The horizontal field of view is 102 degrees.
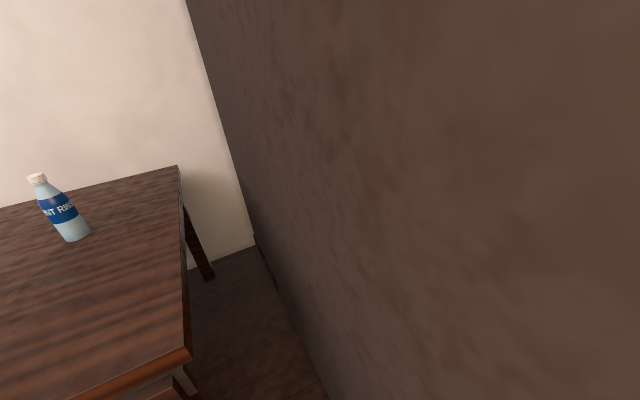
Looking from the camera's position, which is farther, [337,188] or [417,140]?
[337,188]

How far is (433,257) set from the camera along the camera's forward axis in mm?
210

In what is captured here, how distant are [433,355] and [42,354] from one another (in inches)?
27.39

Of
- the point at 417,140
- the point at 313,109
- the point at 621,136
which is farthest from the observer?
the point at 313,109

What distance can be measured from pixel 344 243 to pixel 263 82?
331mm

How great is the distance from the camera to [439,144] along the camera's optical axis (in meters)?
0.170

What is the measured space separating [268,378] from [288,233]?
78.3cm

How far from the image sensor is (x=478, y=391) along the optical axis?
21.2 centimetres

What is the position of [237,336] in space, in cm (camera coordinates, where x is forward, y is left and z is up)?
(129.0, 40.8, -67.5)

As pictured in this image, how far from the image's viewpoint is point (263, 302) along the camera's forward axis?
145.0 centimetres

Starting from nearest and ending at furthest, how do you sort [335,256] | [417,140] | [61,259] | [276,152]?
1. [417,140]
2. [335,256]
3. [276,152]
4. [61,259]

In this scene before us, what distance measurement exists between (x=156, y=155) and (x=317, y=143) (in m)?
1.359

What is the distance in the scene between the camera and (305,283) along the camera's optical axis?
0.724m

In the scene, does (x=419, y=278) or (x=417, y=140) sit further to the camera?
(x=419, y=278)

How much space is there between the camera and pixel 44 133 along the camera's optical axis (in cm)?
115.6

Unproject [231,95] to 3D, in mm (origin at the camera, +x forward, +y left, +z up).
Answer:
(854, 289, 342)

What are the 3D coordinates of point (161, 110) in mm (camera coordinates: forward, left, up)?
(1313, 797, 450)

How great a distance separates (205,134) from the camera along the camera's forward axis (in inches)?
57.03

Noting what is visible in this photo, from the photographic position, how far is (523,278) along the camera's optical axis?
5.79 inches

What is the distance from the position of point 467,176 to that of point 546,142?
1.77 inches

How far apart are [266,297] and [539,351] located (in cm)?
146.8

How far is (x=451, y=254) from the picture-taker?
0.628ft
